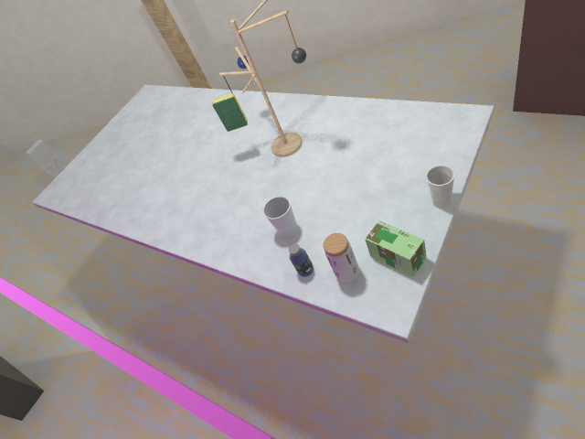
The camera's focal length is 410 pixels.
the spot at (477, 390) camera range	5.3 ft
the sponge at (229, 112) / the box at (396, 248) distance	2.2 ft
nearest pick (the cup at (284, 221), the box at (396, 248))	The box
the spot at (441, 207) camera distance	3.6 ft
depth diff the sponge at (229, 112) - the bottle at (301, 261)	0.8 ft
